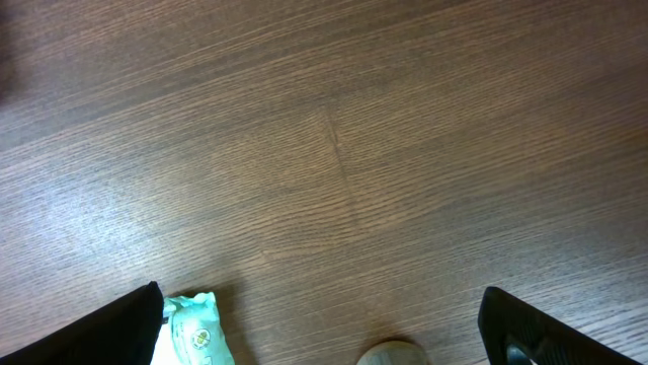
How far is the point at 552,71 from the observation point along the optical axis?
247 mm

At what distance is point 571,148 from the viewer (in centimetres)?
24.6

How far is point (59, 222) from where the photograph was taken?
9.86 inches

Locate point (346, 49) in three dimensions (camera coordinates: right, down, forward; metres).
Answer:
(0.020, -0.100, 0.249)

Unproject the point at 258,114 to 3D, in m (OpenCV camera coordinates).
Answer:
(-0.047, -0.051, 0.249)

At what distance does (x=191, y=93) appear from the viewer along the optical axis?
25.0cm

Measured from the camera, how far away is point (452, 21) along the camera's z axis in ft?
0.81

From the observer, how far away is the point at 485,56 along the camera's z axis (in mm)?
247

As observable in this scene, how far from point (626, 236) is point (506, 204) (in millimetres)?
93

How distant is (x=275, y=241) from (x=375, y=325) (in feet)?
0.32

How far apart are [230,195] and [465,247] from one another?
0.18 metres

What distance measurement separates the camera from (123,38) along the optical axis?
0.25 m

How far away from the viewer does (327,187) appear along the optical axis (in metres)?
0.25

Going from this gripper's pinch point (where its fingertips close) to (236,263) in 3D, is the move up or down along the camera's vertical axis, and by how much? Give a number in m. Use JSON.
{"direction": "down", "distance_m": 0.027}

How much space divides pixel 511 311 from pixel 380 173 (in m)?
0.17

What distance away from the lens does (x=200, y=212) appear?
0.817ft

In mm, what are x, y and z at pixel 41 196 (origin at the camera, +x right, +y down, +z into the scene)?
(-216, 11, 251)

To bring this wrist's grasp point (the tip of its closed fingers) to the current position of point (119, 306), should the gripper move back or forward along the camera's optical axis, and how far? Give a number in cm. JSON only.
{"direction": "back", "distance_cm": 1.8}

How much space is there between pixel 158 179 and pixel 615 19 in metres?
0.37

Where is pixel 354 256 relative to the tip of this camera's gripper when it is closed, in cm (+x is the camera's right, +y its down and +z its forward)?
(2.6, 2.1, 15.2)

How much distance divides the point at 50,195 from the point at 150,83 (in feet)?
0.38

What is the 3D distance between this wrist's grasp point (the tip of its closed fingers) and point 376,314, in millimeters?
170
